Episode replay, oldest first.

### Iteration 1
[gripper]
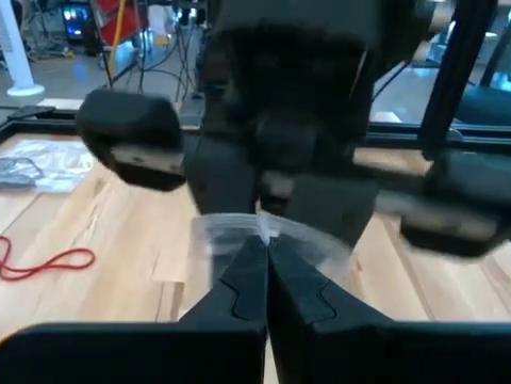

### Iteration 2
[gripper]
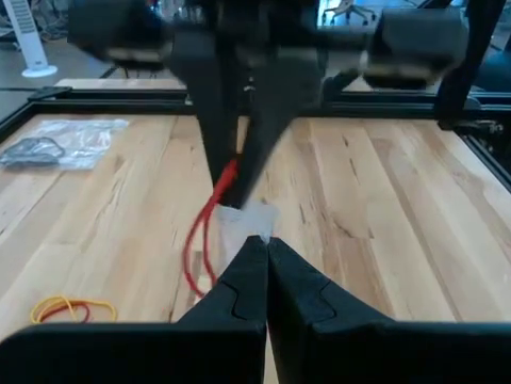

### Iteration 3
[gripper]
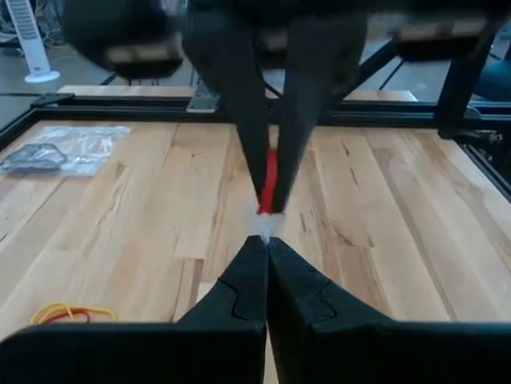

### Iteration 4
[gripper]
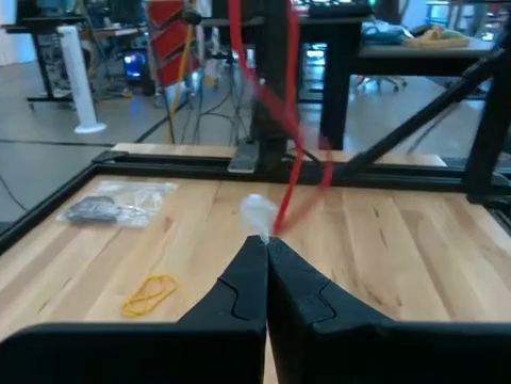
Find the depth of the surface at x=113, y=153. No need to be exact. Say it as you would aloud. Thirty-one inches.
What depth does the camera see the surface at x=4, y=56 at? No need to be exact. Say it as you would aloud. One hundred ninety-seven inches.
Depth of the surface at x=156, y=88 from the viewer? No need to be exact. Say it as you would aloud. One hundred eighty-three inches.
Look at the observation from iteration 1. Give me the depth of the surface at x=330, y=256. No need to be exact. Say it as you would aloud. Five inches.
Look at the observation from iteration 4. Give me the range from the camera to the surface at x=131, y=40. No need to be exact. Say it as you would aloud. One hundred eighty-seven inches.
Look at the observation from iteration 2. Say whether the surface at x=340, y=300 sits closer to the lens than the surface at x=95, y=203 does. Yes.
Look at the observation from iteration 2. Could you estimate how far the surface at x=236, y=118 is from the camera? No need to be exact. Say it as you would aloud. Seven inches.
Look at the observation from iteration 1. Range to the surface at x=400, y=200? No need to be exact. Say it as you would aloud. Five inches.
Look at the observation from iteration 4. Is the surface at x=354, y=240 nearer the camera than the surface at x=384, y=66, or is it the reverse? The surface at x=354, y=240.
